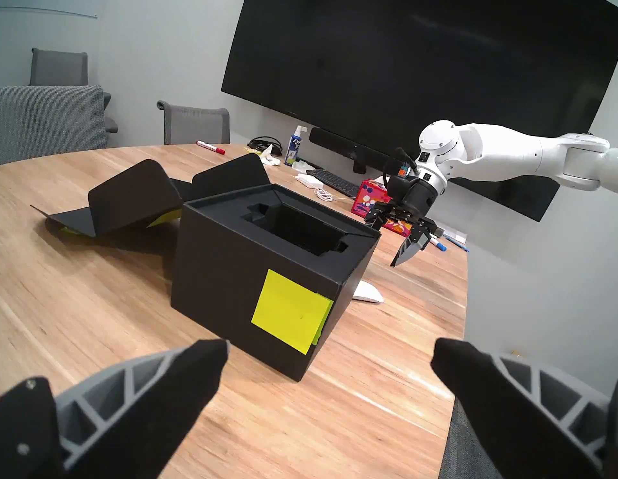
Quick check: how far is the spot at (306, 25) from the spot at (595, 367) in cm? A rough figure will do. Just the number. 224
Which object, the spot at (306, 25) or the spot at (130, 270), has more distance to the camera? spot at (306, 25)
What's the range from the camera to the spot at (571, 145) in cm? A rough figure will do. Just the number. 51
Depth estimate for the spot at (278, 477), please. [cm] A rough figure will do. Just the number. 27
How far apart are the spot at (305, 473) and the spot at (130, 270) in real space, point to point in cm? A rough figure will do. Just the number. 38
Let me check the distance from the spot at (278, 477) to the spot at (245, 131). [cm] A rough figure will do. Just the number. 176
What is the distance between the camera and the spot at (595, 367) in cm? A rough figure will do. Just the number. 130
